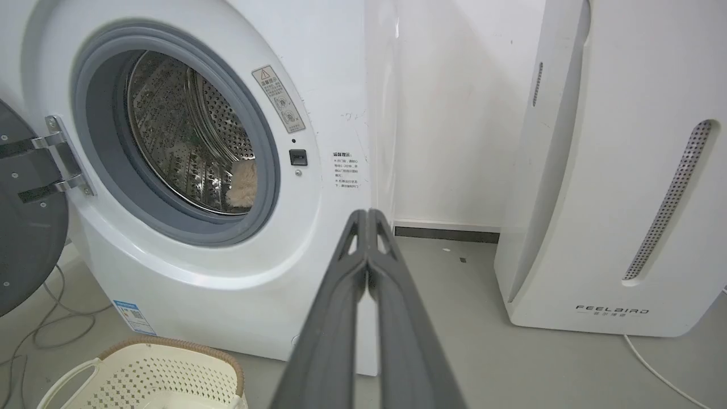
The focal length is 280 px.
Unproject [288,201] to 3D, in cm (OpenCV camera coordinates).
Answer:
(-10.8, -0.1, 41.0)

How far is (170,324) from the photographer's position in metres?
0.61

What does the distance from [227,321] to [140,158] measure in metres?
0.36

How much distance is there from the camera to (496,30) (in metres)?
0.65

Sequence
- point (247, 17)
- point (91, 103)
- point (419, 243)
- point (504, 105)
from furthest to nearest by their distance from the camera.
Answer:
point (419, 243), point (504, 105), point (91, 103), point (247, 17)

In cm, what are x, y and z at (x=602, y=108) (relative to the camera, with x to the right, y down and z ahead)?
(35.5, -13.8, 40.0)

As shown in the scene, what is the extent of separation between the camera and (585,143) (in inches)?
16.70

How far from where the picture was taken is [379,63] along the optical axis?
335 millimetres

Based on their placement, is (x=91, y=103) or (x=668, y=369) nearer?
(x=91, y=103)

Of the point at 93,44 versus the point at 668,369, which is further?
the point at 668,369

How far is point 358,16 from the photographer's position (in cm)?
26.6

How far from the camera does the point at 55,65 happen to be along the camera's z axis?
14.72 inches

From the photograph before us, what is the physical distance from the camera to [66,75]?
1.243 feet

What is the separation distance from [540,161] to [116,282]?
88.3 cm

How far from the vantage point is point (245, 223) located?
1.442ft

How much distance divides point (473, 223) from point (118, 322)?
1.08 metres

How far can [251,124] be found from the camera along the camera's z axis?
1.162ft

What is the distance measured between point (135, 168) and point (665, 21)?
0.86m

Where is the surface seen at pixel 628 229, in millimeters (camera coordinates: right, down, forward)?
(462, 47, 468)

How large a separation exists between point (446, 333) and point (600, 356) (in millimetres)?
326

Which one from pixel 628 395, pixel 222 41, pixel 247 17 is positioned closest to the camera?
pixel 247 17

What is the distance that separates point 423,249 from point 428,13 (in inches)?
27.03
